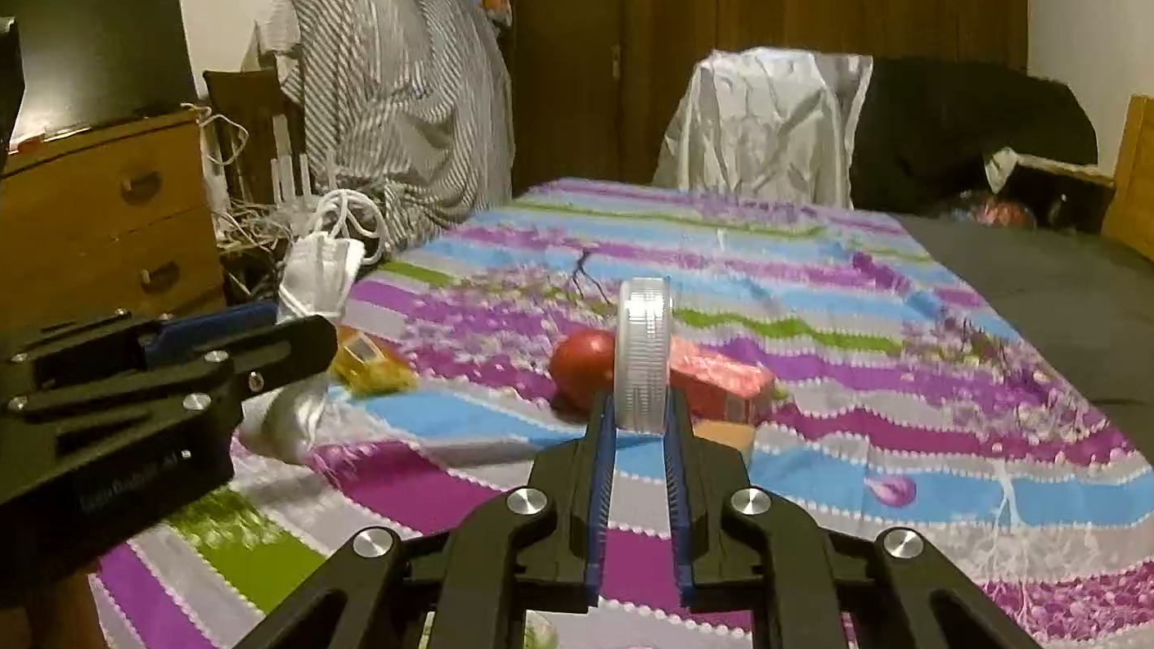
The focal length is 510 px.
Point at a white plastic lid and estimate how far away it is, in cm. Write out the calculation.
Position in the image: (644, 365)
Edges: (638, 433), (646, 277)
Size in pixels = sqrt((646 - 638)**2 + (433 - 277)**2) = 156 px
Actual size ~ 3.6 cm
Distance = focal length * actual size / size in pixels = 510 * 3.6 / 156 = 11.8 cm
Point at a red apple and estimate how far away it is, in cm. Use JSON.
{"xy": [582, 361], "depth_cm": 39.0}
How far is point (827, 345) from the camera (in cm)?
51.9
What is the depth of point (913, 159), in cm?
150.4
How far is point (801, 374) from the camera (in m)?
0.464
